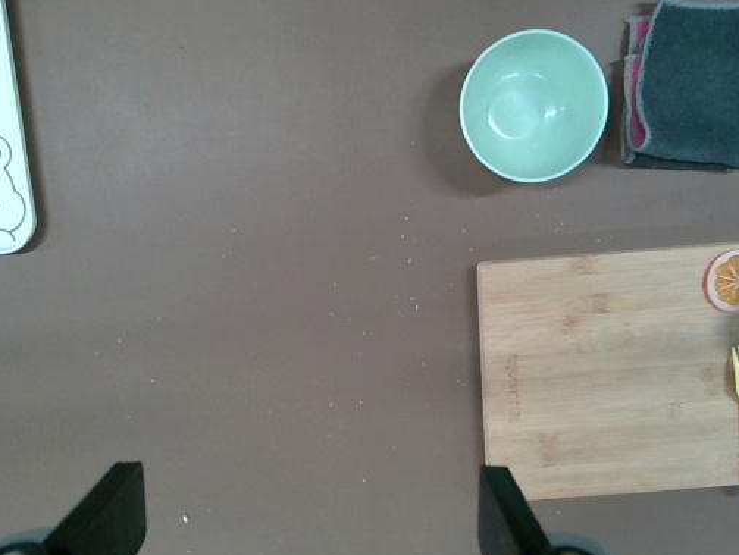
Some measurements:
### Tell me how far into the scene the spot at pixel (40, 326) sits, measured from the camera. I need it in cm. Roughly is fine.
54 centimetres

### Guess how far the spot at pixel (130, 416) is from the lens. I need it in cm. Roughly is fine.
56 centimetres

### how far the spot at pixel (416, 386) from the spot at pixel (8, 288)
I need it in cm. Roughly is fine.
41 centimetres

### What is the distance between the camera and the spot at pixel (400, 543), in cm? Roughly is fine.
59 centimetres

